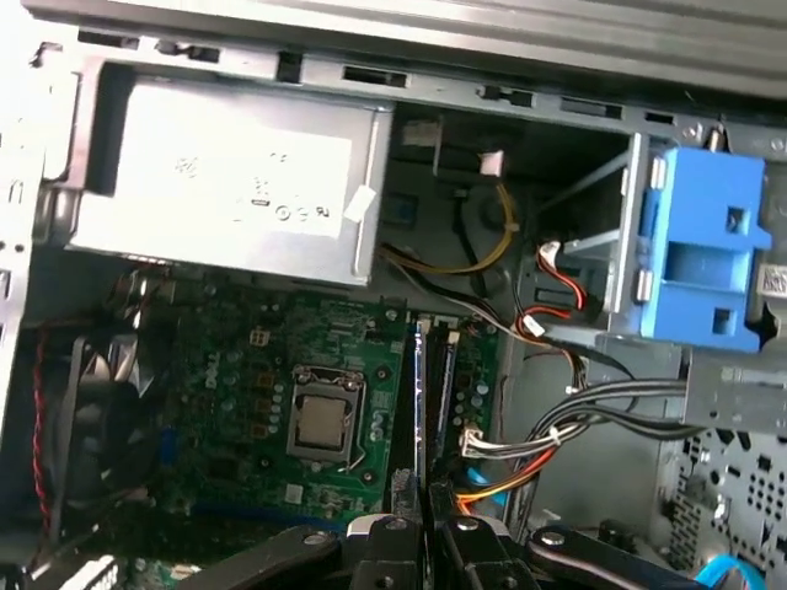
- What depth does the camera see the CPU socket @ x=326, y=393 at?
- Depth: 34.7 centimetres.
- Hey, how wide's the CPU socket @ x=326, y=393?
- Roughly 4.6 centimetres.
